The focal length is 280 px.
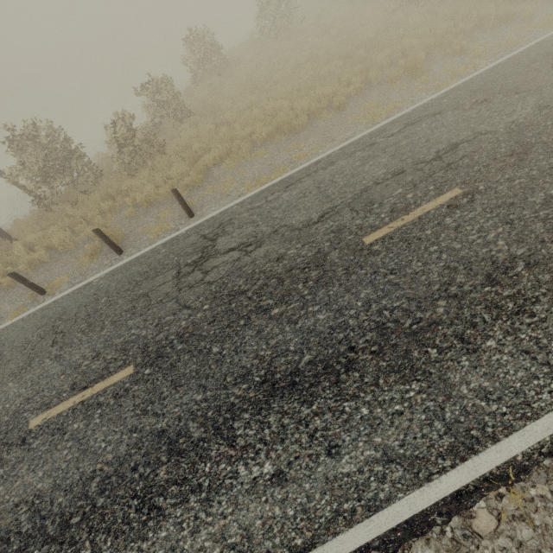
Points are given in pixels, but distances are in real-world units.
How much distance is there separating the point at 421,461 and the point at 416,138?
23.3ft

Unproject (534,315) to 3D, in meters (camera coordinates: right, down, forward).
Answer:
(3.67, 0.56, 3.93)

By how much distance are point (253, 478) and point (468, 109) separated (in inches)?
372

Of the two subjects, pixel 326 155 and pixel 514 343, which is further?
pixel 326 155

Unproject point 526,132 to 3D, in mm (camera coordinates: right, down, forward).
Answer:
(5421, -3118, 5992)

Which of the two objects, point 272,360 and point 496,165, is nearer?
point 272,360

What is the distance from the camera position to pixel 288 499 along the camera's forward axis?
3.54 metres

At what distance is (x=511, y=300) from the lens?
4125 millimetres

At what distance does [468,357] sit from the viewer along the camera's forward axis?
387 centimetres

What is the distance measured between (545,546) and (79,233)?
1297 cm

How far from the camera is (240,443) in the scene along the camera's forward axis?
4059mm

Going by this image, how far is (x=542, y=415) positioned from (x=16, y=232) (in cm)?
1613

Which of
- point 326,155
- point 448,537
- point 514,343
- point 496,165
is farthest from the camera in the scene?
point 326,155

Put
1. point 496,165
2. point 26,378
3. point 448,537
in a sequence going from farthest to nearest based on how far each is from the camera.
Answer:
point 26,378 → point 496,165 → point 448,537

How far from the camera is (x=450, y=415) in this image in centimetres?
357

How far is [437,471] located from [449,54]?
12.4m

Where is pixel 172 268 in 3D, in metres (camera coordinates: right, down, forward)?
(-2.60, -0.20, 6.90)

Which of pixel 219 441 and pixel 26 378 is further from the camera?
pixel 26 378

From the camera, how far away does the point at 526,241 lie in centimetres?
457

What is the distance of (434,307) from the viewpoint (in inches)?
173

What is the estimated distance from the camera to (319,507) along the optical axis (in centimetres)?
342

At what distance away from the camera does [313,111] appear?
9.77 metres
